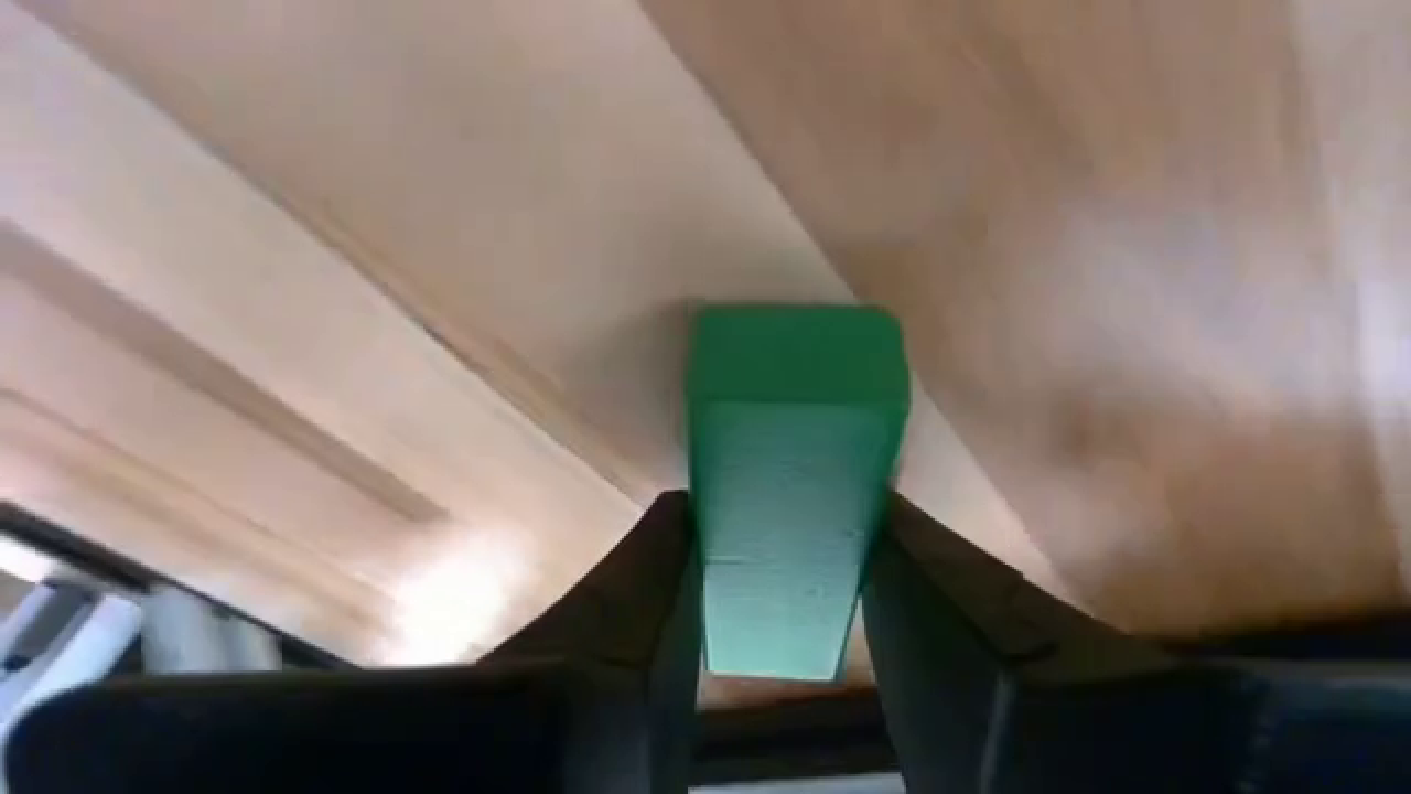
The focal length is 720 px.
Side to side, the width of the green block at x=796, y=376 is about 0.024 meters.
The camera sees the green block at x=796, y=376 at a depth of 0.080 meters.
